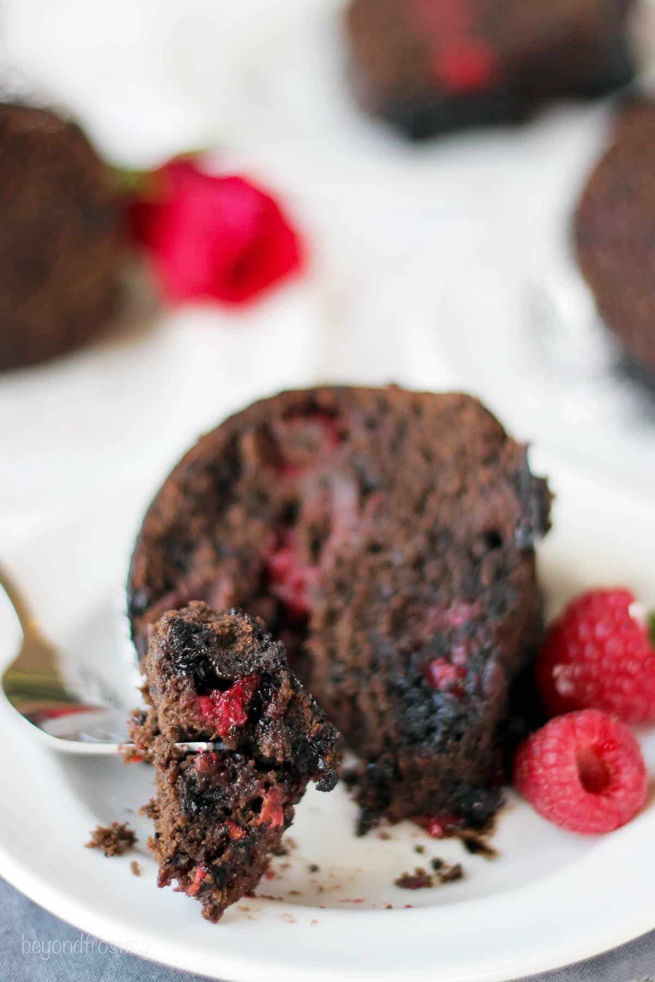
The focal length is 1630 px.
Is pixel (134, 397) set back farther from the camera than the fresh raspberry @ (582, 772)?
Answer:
Yes.
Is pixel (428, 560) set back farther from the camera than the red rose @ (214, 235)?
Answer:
No.
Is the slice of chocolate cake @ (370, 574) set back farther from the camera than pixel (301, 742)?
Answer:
Yes.
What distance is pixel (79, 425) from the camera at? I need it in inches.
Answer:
~15.3 in.
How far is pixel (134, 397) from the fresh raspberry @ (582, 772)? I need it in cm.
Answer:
~17.8 cm.
